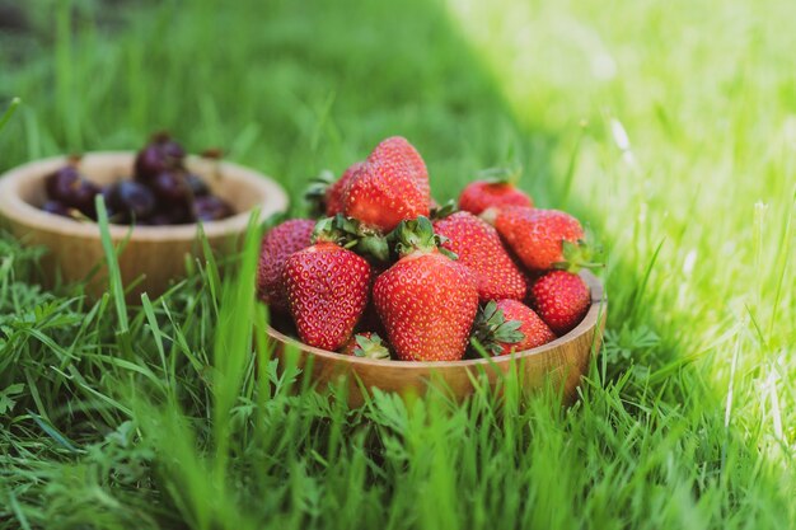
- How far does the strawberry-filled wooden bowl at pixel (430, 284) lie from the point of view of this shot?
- ~55.4 cm.
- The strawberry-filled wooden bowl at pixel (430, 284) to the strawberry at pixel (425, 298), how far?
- ~0.6 cm.
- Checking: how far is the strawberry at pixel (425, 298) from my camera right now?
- ~55.3 cm.
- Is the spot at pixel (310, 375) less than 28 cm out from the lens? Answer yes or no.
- No.
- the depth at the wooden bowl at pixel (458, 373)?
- ~54.3 cm.
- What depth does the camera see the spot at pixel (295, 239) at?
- ~61.9 cm.
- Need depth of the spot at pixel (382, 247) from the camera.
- ~58.3 cm.
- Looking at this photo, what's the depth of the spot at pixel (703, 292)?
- ~68.4 cm.
